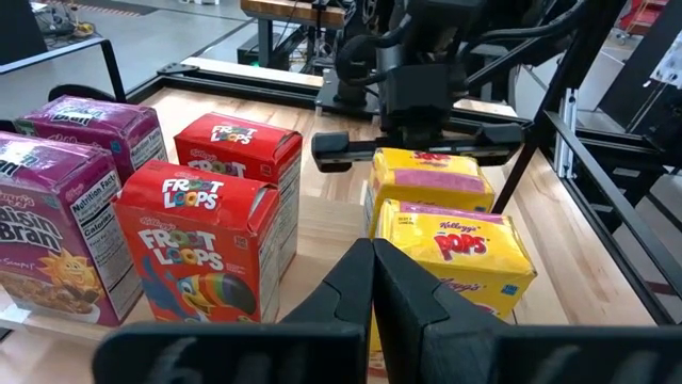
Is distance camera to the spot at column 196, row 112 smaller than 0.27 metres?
No
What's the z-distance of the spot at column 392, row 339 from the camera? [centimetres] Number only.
7.9
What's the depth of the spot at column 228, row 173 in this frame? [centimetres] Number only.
23.3
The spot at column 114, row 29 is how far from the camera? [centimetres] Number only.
371.5
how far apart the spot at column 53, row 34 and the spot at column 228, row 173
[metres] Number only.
4.438
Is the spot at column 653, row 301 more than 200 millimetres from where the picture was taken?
Yes
